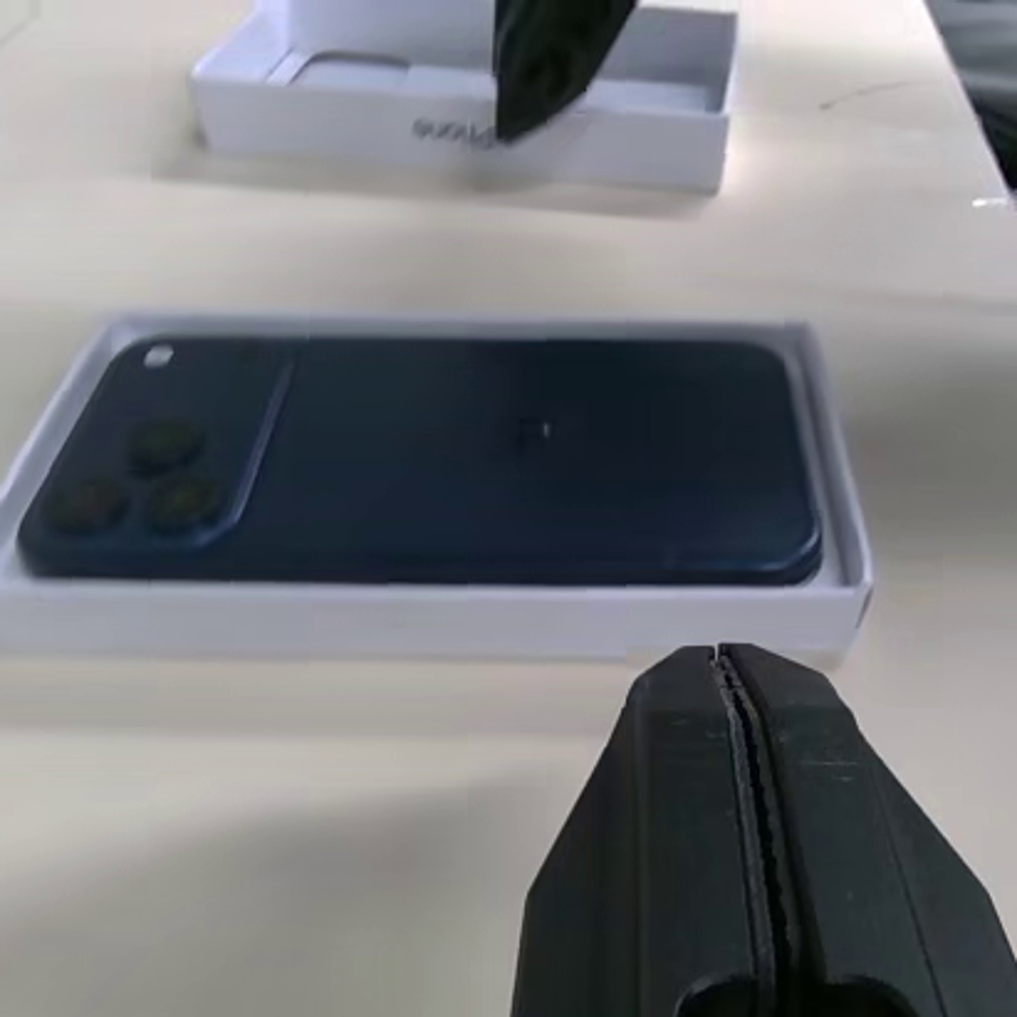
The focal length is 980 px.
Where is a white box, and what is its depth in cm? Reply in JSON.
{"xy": [416, 605], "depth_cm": 17.5}
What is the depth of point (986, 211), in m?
0.325
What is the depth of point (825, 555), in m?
0.190
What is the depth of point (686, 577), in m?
0.180
